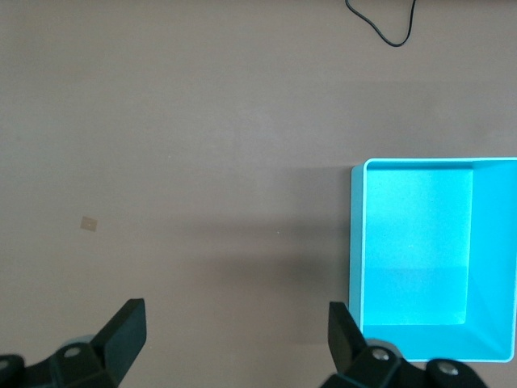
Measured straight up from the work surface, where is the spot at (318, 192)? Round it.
0 centimetres
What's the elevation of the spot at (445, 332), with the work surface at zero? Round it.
3 centimetres
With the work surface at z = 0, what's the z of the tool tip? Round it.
41 centimetres
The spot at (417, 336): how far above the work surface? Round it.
4 centimetres
